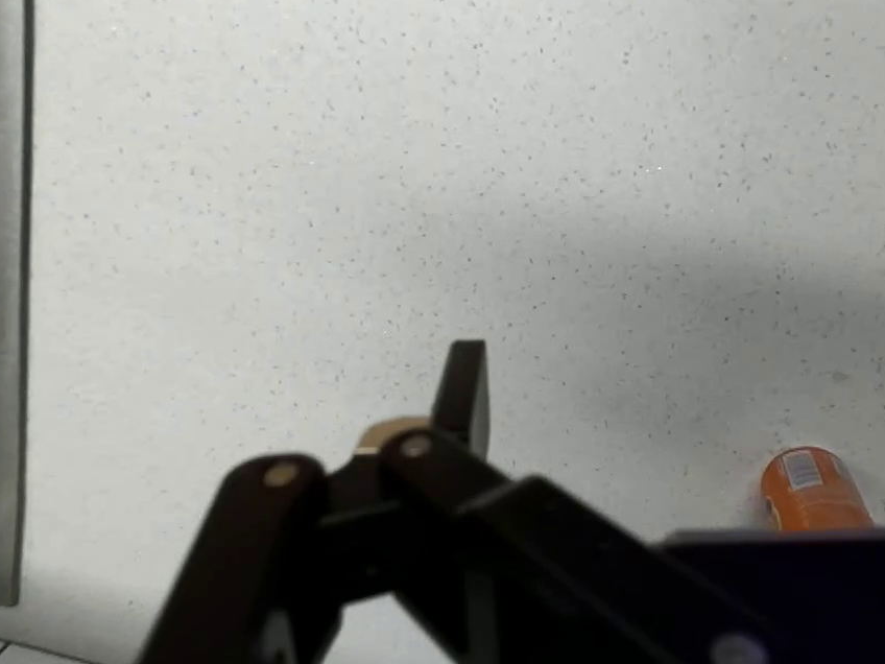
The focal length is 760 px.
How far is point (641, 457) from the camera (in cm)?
51.1
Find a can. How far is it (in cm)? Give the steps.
Pixel: (814, 491)
Edges: (760, 489), (857, 488)
Size in pixels = √((857 - 760)² + (489 - 488)²) = 97 px
Real size ≈ 5.8 cm
Distance from the camera = focal length × real size / size in pixels = 760 × 5.8 / 97 = 45.4 cm
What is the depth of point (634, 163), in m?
0.452
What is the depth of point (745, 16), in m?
0.422
